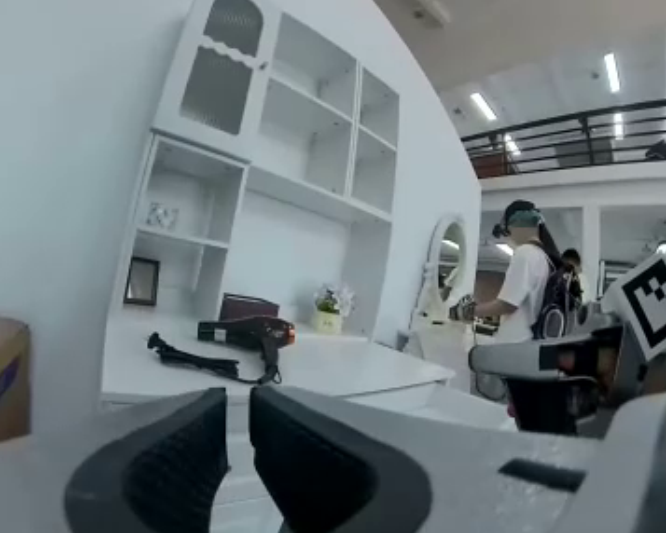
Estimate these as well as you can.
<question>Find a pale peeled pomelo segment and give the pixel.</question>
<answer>Not in this picture.</answer>
<question>Find the dryer and give the pixel.</question>
<answer>245,330</answer>
